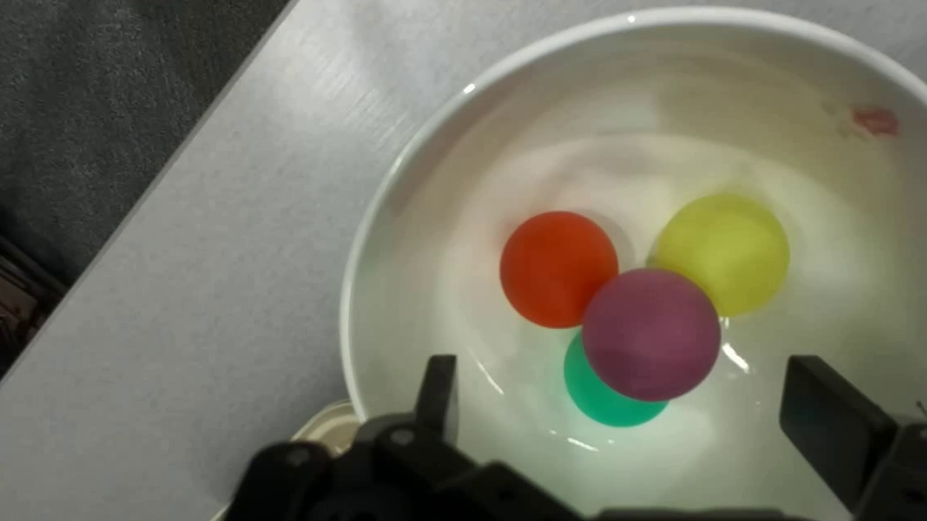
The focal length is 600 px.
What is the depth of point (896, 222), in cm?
17.0
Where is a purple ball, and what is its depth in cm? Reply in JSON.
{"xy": [651, 333], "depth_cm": 18.1}
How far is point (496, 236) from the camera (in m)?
0.222
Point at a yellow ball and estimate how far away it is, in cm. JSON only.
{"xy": [727, 253], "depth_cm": 19.5}
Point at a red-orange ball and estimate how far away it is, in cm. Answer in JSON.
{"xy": [558, 269], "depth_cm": 20.1}
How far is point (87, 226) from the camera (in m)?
1.129
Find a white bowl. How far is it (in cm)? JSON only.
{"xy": [885, 239], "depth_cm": 17.7}
